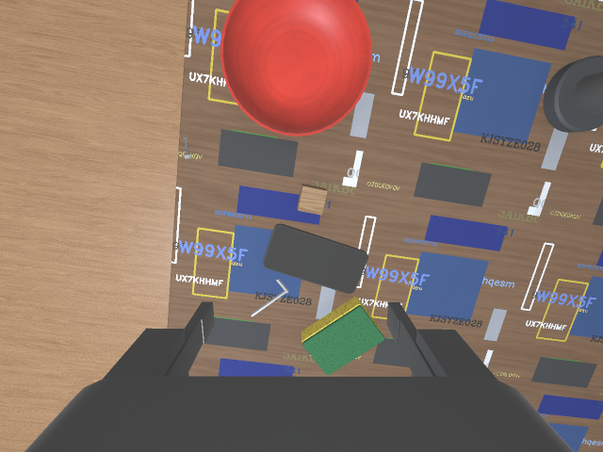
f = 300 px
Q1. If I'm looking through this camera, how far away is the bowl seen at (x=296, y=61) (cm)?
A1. About 36.8 cm.

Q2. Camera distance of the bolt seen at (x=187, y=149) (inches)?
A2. About 15.2 in.

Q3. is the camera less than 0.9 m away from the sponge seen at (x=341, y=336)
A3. Yes.

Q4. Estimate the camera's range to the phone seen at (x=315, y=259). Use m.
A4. About 0.425 m.

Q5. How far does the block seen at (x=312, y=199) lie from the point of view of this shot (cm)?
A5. About 38.0 cm.

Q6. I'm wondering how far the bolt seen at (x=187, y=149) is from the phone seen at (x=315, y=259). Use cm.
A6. About 22.8 cm.

